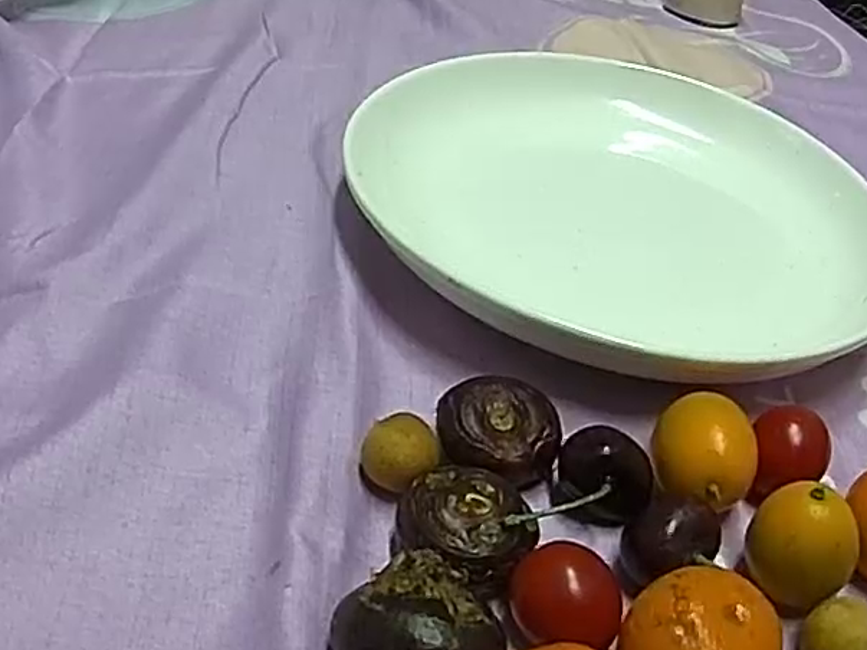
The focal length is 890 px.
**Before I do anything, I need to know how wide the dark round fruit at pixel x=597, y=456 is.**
3.0 cm.

